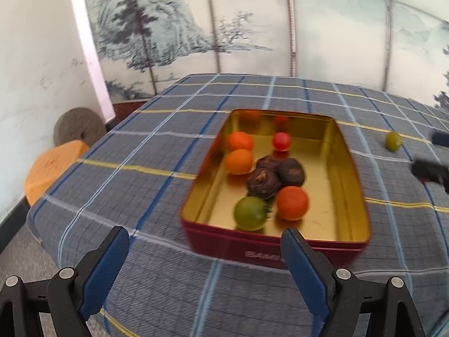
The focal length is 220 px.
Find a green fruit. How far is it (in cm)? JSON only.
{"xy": [250, 211], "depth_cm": 20.2}
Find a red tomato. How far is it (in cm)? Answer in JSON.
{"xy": [281, 140], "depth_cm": 30.5}
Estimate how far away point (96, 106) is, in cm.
164.7
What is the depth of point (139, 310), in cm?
16.4
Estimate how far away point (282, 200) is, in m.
0.21
